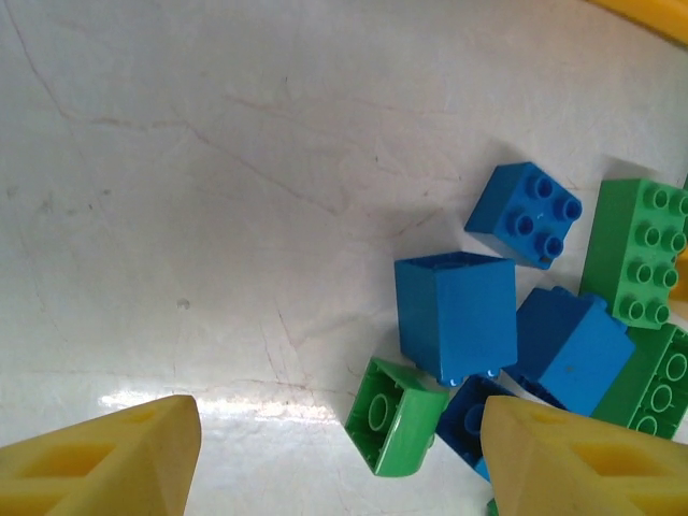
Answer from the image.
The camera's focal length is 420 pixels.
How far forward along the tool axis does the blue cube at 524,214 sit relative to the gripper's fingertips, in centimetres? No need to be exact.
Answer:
Around 8 centimetres to go.
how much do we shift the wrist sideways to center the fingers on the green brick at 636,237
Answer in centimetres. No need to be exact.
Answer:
13 centimetres right, roughly.
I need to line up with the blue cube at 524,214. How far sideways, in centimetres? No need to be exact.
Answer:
From here, 7 centimetres right.
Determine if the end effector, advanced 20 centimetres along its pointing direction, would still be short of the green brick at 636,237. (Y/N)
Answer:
N
